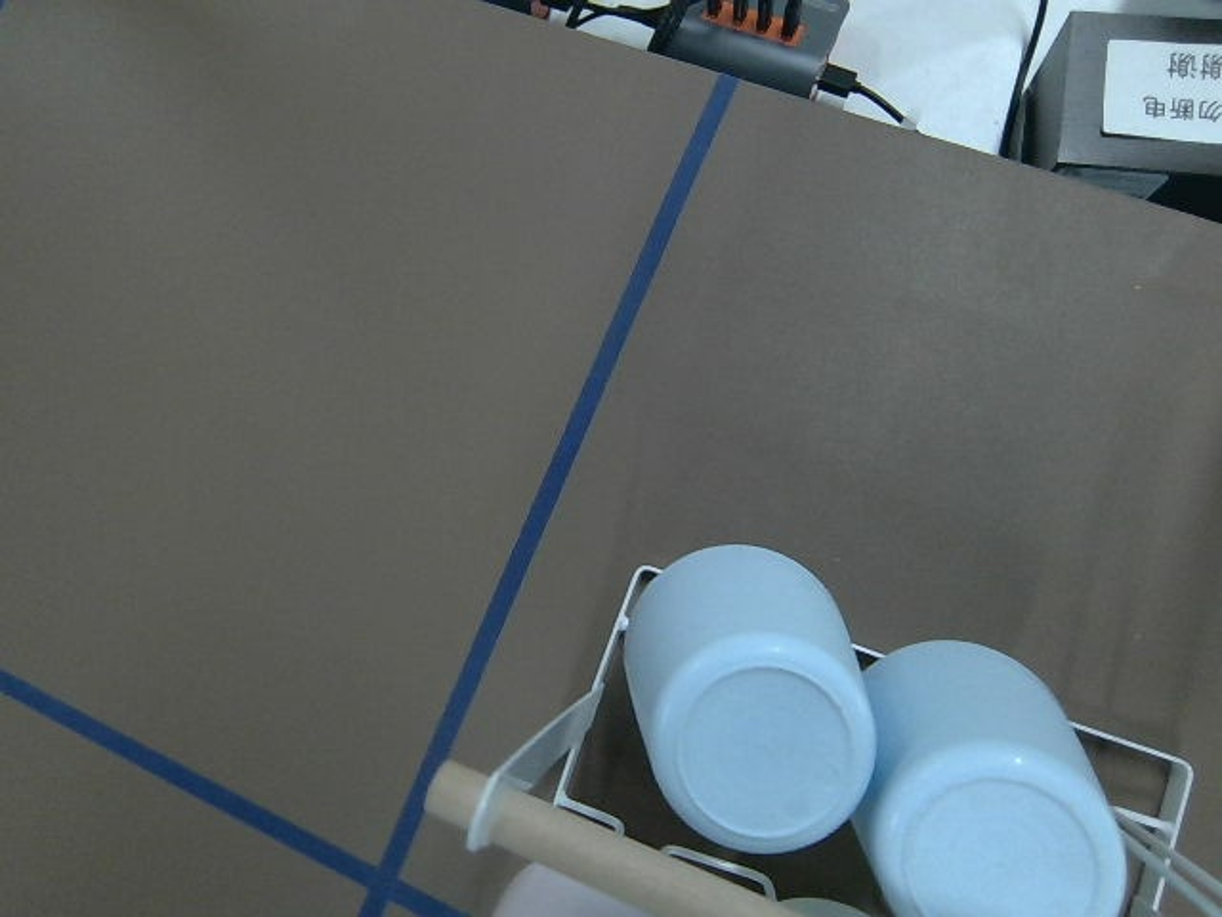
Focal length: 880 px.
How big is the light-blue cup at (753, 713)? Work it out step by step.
Real span ≈ 9.1 cm
Opposite edges: (704, 549), (794, 849)
Span in pixels = √((794 - 704)² + (849 - 549)²) = 313 px
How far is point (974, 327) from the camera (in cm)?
38.3
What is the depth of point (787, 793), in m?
0.220
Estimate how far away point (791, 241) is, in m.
0.401
